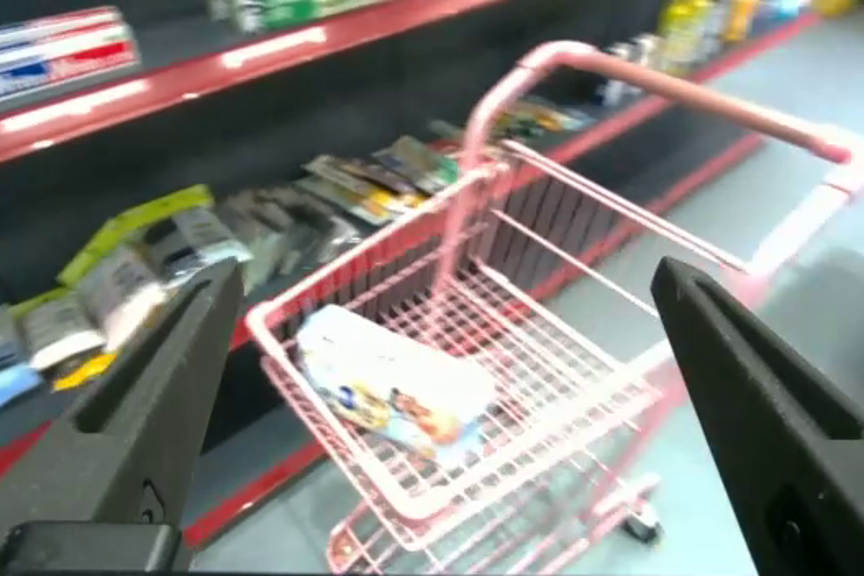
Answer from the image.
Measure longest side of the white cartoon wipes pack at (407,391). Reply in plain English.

It measures roughly 21.2 cm.

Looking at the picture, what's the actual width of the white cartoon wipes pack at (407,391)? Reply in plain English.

Roughly 10.9 cm.

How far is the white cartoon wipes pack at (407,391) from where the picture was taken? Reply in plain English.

I'd estimate 54.5 cm.

